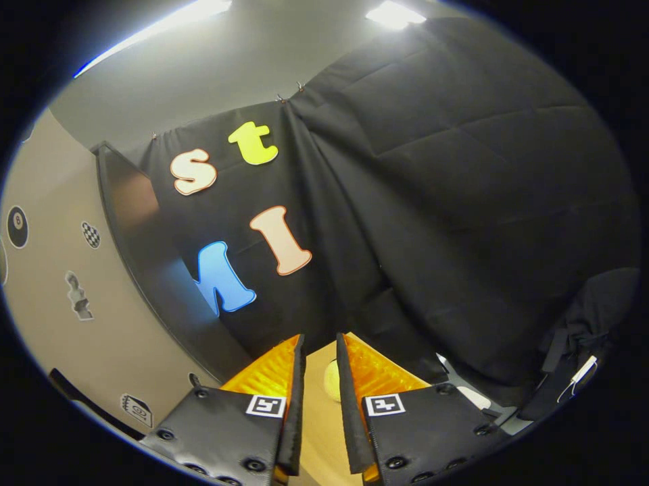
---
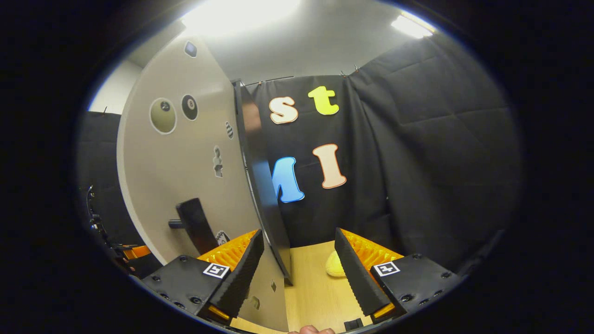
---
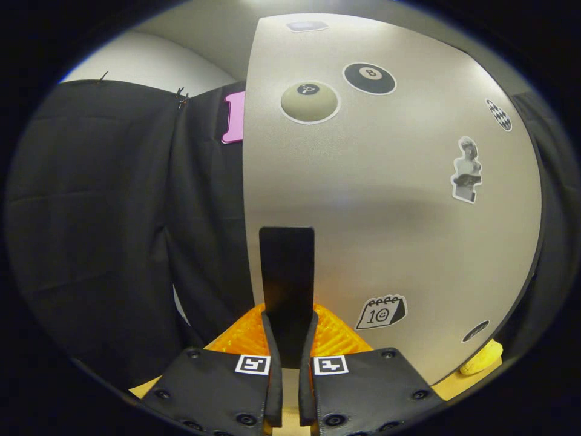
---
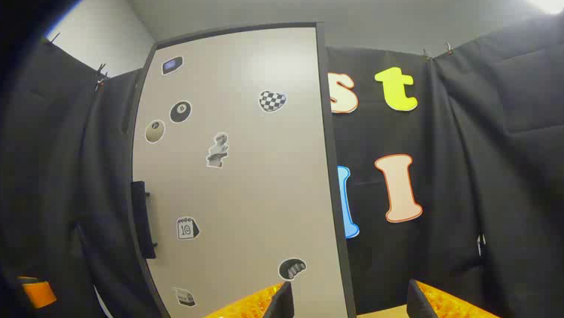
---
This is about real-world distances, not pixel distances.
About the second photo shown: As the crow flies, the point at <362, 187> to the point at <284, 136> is 63.2 centimeters.
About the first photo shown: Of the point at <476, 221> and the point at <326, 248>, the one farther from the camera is the point at <326, 248>.
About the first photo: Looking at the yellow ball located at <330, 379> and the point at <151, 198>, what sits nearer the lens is the point at <151, 198>.
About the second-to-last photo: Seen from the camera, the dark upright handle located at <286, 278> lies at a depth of 10.2 centimeters.
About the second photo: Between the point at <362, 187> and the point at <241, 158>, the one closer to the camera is the point at <241, 158>.
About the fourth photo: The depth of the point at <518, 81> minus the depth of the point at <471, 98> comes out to -20.6 centimeters.
